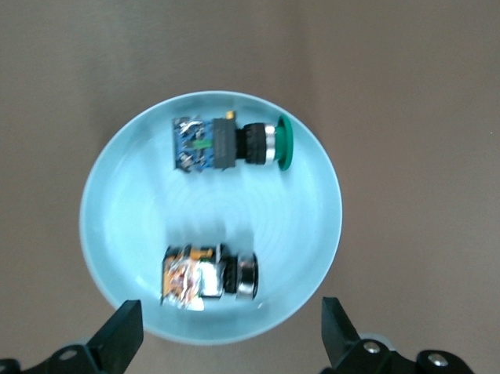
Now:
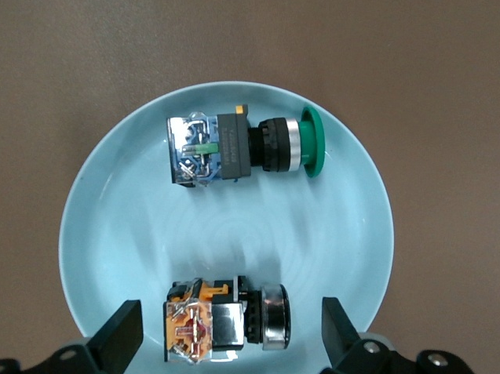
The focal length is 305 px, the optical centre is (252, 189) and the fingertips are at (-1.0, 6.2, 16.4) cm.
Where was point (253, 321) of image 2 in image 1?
[230, 277]
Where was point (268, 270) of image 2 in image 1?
[243, 239]
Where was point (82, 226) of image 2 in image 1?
[99, 197]
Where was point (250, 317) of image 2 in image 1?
[227, 274]
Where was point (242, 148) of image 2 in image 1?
[229, 145]
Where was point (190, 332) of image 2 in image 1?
[181, 284]
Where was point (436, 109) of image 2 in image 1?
[385, 121]
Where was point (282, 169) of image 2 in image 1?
[259, 163]
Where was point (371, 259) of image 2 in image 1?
[324, 236]
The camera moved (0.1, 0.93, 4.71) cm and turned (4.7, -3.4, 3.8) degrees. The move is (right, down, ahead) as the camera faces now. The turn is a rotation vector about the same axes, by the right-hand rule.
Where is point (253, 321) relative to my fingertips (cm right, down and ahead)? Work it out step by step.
Same point in image 1: (230, 277)
Lens distortion: small
With the camera's turn undone = (230, 277) rotated by (-4.7, 3.4, -3.8) degrees = (255, 305)
Parallax in y = 305 − 321 = -16 px
Pixels from centre = 305 − 189 = 116 px
Depth = (focal length × move down − pixels from centre × move ahead) ÷ parallax = (305 × 0.93 − 116 × 4.71) ÷ (-16) = (283.65 − 546.36) ÷ (-16) = -262.71 ÷ (-16) = 16.4 cm
Right of the camera = (x − centre x) × depth ÷ focal length = (253 − 252) × 16.4 ÷ 305 = 0.1 cm
Down from the camera = (y − centre y) × depth ÷ focal length = (321 − 189) × 16.4 ÷ 305 = 7.1 cm
Offset = (right, down, depth) − fingertips = (0.1, 7.1, 16.4) − (-1.0, 6.2, 16.4) = (1.1, 0.9, 0.0) cm
Between the fingers? yes
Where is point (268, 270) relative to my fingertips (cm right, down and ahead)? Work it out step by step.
Same point in image 1: (243, 239)
Lens distortion: small
With the camera's turn undone = (243, 239) rotated by (-4.7, 3.4, -3.8) degrees = (265, 265)
Parallax in y = 265 − 270 = -5 px, too small to triangulate
Depth ≈ 18.9 cm
Right of the camera = (x − centre x) × depth ÷ focal length = (268 − 252) × 18.9 ÷ 305 = 1.0 cm
Down from the camera = (y − centre y) × depth ÷ focal length = (270 − 189) × 18.9 ÷ 305 = 5.0 cm
Offset = (right, down, depth) − fingertips = (1.0, 5.0, 18.9) − (-1.0, 6.2, 16.4) = (2.0, -1.2, 2.5) cm
Between the fingers? no
